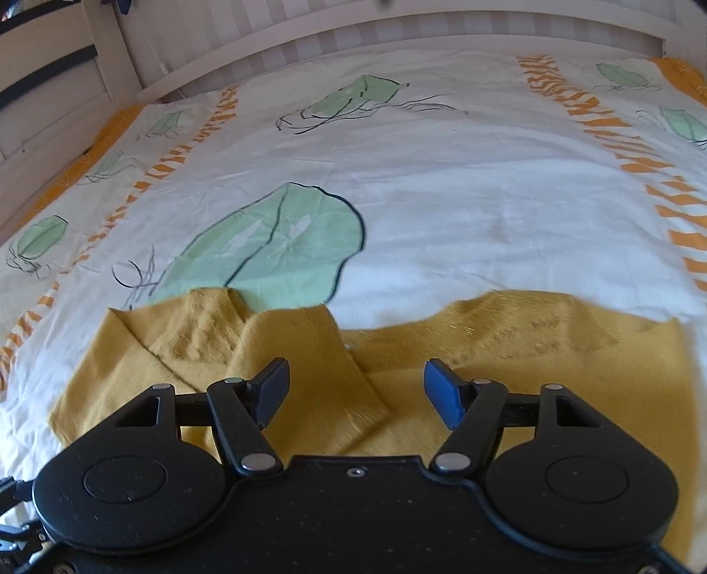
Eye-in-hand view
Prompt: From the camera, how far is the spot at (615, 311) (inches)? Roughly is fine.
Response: Approximately 6 in

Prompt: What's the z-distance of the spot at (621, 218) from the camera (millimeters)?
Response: Approximately 184 mm

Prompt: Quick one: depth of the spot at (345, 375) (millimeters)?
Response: Approximately 156 mm

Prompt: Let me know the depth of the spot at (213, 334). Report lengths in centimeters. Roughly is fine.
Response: Approximately 21 cm

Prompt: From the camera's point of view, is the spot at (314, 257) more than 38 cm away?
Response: No

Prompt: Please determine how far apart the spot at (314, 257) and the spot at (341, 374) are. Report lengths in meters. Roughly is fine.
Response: Approximately 0.11 m

